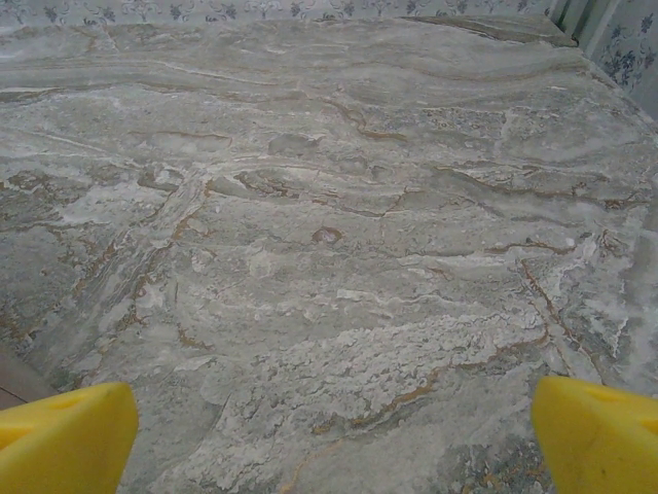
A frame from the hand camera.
Given 7 cm, is point <400, 424> nearer the camera than that? Answer: no
Of point <326, 233> and point <302, 29>, which lies nearer to the camera? Answer: point <326, 233>
How far away does point <628, 308> sit from the point where this was shot? Answer: ~18.0 cm
